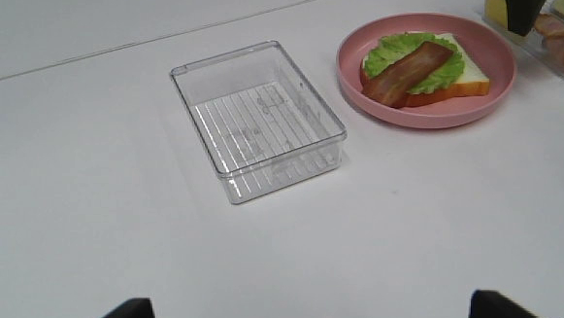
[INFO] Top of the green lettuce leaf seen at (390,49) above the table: 0.03 m
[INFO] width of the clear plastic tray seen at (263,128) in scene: 0.14 m
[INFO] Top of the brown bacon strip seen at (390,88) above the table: 0.04 m
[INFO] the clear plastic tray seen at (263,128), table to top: 0.04 m
